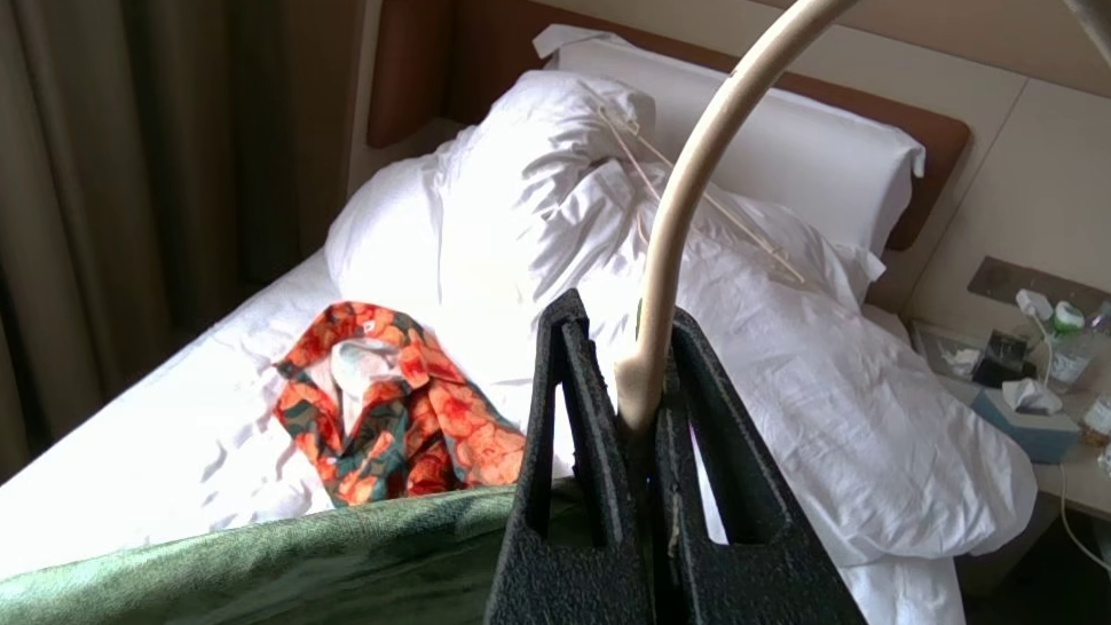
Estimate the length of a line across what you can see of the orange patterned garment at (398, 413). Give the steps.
True size ≈ 22.8 cm
Endpoints: (322, 482), (454, 365)
Size in the image = √((454 - 322)² + (482 - 365)²) = 176 px
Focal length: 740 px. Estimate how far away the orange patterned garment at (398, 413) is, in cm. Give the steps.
Depth = focal length · true size / size in the image = 740 · 22.8 / 176 = 95.9 cm
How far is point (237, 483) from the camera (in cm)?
92.4
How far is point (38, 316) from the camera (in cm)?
149.2
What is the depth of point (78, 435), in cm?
93.2
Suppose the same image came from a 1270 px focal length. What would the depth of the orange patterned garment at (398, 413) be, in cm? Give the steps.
Depth = focal length · true size / size in the image = 1270 · 22.8 / 176 = 164.5 cm
